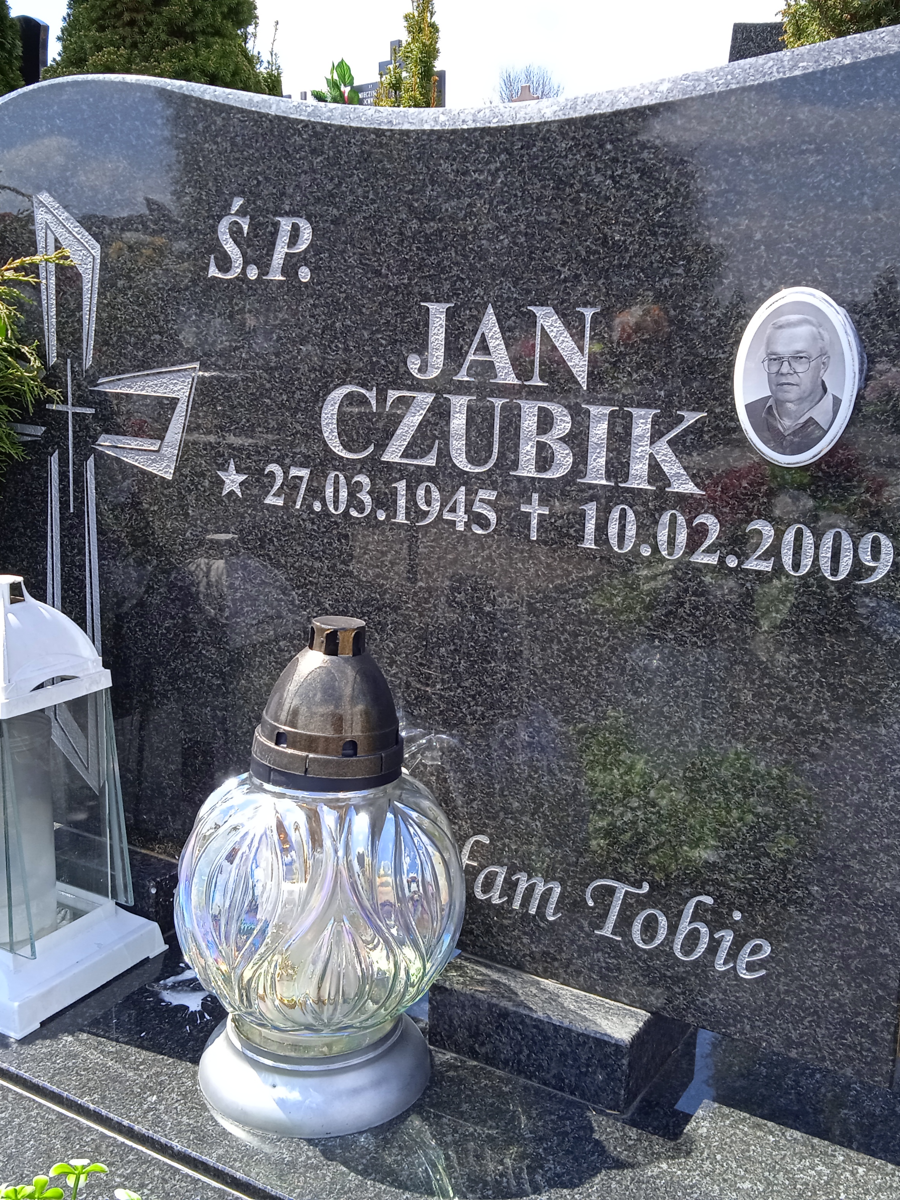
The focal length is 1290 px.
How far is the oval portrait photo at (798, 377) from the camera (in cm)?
83.8
